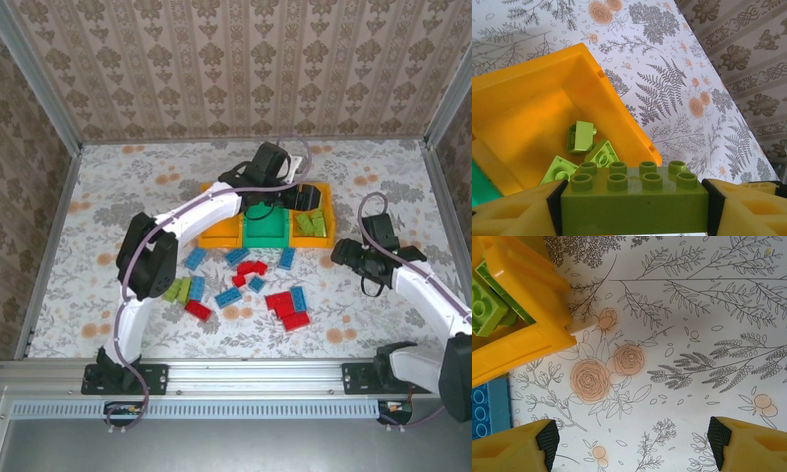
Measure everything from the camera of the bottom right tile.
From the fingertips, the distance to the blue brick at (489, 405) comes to 15.7 centimetres.
